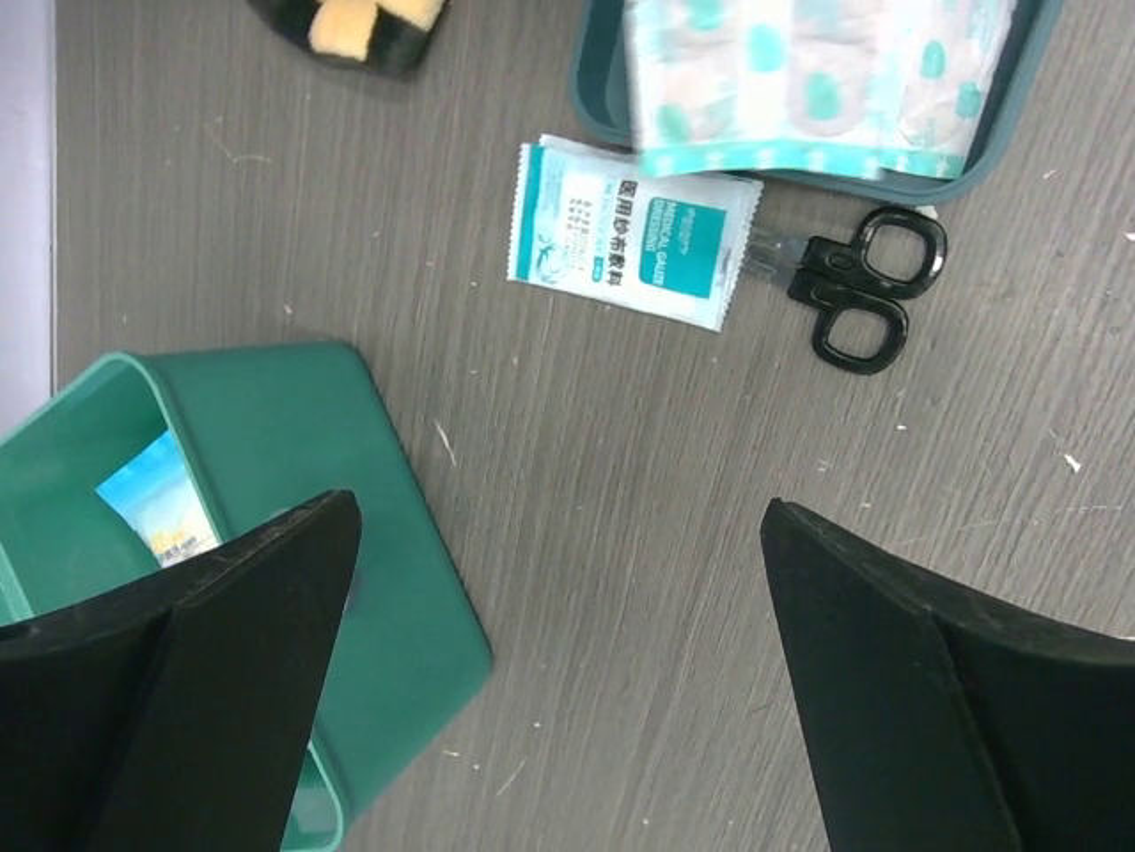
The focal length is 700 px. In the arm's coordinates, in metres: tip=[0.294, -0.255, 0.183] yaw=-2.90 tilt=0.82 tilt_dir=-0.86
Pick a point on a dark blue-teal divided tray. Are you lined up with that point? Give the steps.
Dark blue-teal divided tray: pixel (600, 96)
Where the gripper would land if it went straight down: (729, 411)
Offset right in the picture ≈ -0.058 m
Offset up in the picture ≈ 0.130 m
Picture right, in the arm's axes = (cos(yaw), sin(yaw)) = (cos(-2.90), sin(-2.90)) = (-0.971, -0.239)
Picture up, in the arm's axes = (-sin(yaw), cos(yaw)) = (0.239, -0.971)
Move = offset right × picture right + offset up × picture up = -0.058 × (-0.971, -0.239) + 0.130 × (0.239, -0.971) = (0.087, -0.112) m
Goal = tip + move = (0.294, -0.255) + (0.087, -0.112) = (0.381, -0.367) m
Length of the move = √(0.087² + (-0.112)²) = 0.142 m
Lined up (within 0.02 m)? 0.142 ≥ 0.02, so no
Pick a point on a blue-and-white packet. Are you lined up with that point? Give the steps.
Blue-and-white packet: pixel (605, 231)
Where the gripper would land if it went straight down: (729, 411)
Offset right in the picture ≈ -0.053 m
Offset up in the picture ≈ 0.074 m
Picture right, in the arm's axes = (cos(yaw), sin(yaw)) = (cos(-2.90), sin(-2.90)) = (-0.971, -0.239)
Picture up, in the arm's axes = (-sin(yaw), cos(yaw)) = (0.239, -0.971)
Move = offset right × picture right + offset up × picture up = -0.053 × (-0.971, -0.239) + 0.074 × (0.239, -0.971) = (0.069, -0.059) m
Goal = tip + move = (0.294, -0.255) + (0.069, -0.059) = (0.363, -0.314) m
Length of the move = √(0.069² + (-0.059)²) = 0.091 m
Lined up (within 0.02 m)? 0.091 ≥ 0.02, so no
